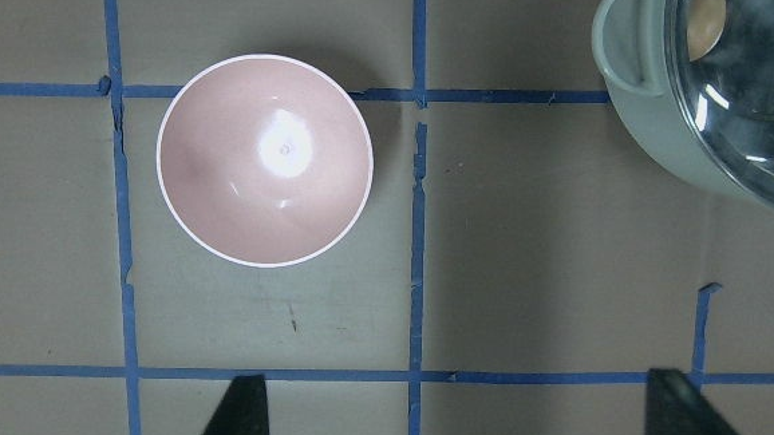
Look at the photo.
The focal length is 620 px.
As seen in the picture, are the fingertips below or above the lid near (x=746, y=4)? below
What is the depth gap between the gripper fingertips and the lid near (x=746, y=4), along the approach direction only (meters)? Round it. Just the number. 0.30
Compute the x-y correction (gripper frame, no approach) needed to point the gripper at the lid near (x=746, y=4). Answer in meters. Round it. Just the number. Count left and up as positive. (-0.23, 0.14)
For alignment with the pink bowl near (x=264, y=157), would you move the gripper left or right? left
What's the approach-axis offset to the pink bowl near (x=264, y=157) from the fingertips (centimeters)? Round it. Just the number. 33
